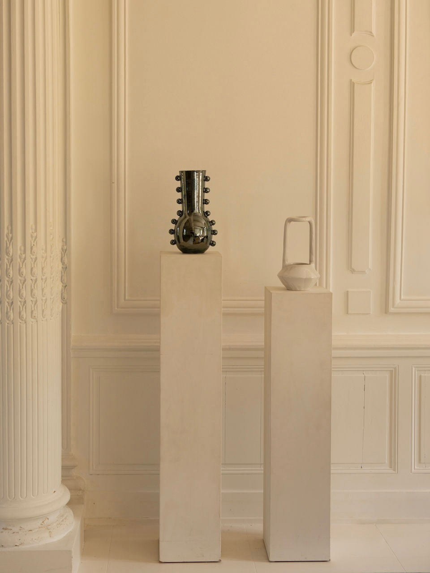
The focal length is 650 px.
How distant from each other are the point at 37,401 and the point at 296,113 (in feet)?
5.84

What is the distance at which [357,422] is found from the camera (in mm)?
3238

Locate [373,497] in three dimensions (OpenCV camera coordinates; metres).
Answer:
(0.79, 1.05, 3.24)

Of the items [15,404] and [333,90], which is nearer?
[15,404]

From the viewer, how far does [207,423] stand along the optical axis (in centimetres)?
278

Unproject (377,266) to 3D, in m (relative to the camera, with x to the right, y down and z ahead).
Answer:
(0.80, -0.10, 3.21)

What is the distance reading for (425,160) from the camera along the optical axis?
125 inches

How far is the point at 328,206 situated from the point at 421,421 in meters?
1.18

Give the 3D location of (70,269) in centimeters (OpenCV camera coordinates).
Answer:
(-69, -8, 312)

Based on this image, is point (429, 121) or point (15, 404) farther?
point (429, 121)

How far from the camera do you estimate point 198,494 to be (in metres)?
2.80

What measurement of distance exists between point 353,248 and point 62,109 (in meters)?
1.55

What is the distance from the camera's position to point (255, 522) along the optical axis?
10.5 feet

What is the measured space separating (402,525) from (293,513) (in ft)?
2.37

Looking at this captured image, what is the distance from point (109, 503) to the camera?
3.21 metres

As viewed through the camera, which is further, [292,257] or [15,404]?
[292,257]

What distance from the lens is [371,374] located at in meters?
3.23

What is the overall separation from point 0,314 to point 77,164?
0.89 metres

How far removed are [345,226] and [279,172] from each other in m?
0.42

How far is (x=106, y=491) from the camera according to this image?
3.21 metres

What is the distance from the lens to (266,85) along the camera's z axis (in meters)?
3.10
